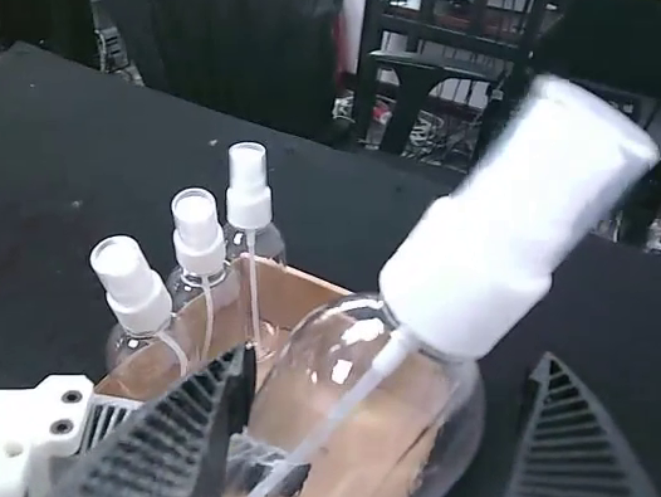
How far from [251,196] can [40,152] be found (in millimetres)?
308

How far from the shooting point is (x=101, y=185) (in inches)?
18.27

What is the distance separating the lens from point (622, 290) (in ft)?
1.373

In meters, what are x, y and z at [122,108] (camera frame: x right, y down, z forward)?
(-0.205, -0.138, 0.555)

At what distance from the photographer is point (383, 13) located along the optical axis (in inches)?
48.53

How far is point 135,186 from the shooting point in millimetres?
466

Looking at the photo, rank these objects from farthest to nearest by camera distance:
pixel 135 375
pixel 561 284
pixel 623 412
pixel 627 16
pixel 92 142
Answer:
pixel 627 16
pixel 92 142
pixel 561 284
pixel 623 412
pixel 135 375

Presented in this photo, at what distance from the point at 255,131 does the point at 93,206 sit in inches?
6.77

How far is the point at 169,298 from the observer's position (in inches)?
9.11

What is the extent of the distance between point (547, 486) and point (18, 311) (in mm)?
361

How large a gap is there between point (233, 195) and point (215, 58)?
69.7 centimetres

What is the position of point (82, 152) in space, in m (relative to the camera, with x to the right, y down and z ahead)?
(-0.220, -0.085, 0.496)

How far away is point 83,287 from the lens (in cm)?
38.0

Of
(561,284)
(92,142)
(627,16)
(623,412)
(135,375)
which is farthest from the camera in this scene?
(627,16)

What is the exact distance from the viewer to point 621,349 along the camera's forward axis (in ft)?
1.243

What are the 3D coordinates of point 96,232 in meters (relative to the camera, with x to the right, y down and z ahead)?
(-0.177, -0.012, 0.422)

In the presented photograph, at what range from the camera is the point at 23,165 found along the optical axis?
1.568ft

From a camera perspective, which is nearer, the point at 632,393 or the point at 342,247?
the point at 632,393

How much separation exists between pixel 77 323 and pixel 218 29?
25.73 inches

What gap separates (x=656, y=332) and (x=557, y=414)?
0.342m

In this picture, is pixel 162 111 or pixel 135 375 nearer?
pixel 135 375

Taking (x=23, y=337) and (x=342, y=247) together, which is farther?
(x=342, y=247)

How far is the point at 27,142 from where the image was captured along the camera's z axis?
1.648 feet
